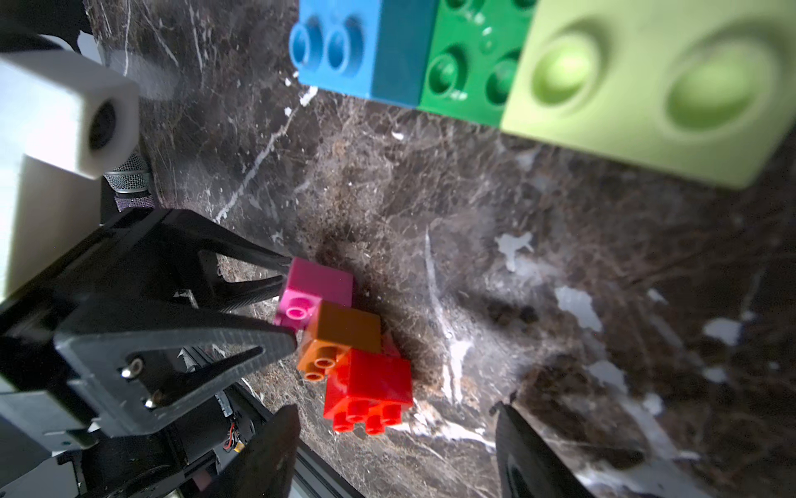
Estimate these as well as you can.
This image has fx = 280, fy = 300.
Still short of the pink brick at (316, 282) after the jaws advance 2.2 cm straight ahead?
Yes

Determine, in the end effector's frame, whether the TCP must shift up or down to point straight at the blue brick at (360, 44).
Up

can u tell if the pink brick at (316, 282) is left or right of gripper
Left

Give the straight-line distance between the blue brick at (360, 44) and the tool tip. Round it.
About 10 cm

